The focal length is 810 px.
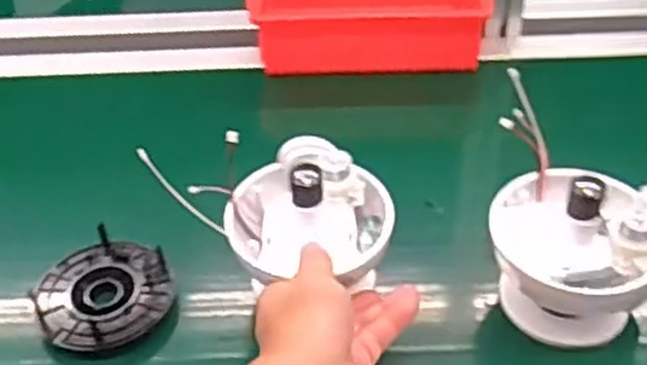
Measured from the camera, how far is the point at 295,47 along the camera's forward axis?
80.6 centimetres

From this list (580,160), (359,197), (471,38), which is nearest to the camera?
(359,197)

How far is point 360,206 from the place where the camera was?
598 millimetres

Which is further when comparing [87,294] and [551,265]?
[87,294]

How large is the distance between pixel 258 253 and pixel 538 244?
19.2cm

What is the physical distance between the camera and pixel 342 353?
452 mm

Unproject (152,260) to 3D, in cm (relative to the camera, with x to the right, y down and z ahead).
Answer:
(-13.2, 6.0, 62.4)

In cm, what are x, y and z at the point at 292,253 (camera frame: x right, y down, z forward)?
(-2.1, 4.9, 55.6)

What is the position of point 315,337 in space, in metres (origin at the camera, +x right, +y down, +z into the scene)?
(-0.004, 0.084, 0.438)

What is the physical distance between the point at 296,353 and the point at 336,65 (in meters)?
0.444

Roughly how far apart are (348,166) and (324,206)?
3.4 cm

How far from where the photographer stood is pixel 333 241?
560mm

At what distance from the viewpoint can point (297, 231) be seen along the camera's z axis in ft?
1.849

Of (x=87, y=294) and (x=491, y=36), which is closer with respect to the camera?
(x=87, y=294)

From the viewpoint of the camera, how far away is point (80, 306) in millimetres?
599

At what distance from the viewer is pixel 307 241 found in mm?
558

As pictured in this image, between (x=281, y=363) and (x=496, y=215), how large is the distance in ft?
0.687

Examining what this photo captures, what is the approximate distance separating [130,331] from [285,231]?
13.1 centimetres

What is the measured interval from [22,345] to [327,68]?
39.9cm

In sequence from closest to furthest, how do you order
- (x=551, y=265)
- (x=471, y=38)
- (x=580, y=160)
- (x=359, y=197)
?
(x=551, y=265), (x=359, y=197), (x=471, y=38), (x=580, y=160)

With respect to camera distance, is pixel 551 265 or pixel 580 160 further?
pixel 580 160

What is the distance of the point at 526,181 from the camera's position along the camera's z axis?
58.2cm

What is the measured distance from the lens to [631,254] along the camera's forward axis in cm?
52.9
